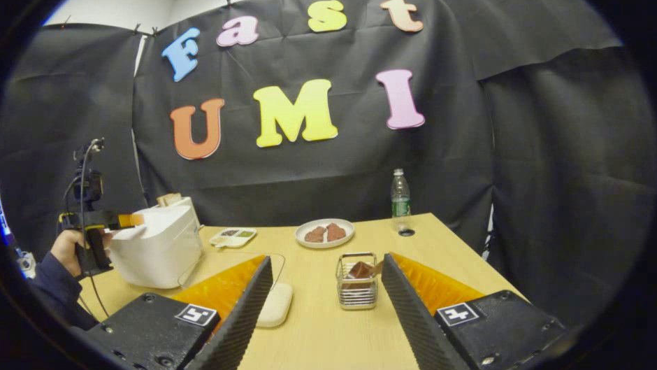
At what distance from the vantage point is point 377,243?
0.672 meters

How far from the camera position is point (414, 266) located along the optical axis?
0.129 metres

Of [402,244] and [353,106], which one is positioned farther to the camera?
[353,106]

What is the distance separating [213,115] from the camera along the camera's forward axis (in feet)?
3.048

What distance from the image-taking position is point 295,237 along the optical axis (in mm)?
717

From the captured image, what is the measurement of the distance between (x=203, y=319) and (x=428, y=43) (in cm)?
120.5

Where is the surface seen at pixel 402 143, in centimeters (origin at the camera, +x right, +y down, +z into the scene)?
(31.5, -19.4, 90.2)

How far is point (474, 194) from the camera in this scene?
90.6 centimetres

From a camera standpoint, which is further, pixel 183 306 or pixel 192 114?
pixel 192 114

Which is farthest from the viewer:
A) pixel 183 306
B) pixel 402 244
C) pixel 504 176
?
pixel 504 176

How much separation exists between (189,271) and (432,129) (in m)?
1.059

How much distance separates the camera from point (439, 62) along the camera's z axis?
2.674 ft

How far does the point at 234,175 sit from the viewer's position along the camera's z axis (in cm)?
96.9

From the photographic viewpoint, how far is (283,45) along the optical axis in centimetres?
86.5

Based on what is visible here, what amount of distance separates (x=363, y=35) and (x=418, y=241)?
1027 millimetres

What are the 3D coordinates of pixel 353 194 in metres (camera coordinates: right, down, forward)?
(0.104, 0.047, 0.944)

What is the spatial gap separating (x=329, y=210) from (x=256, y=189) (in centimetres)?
34.1
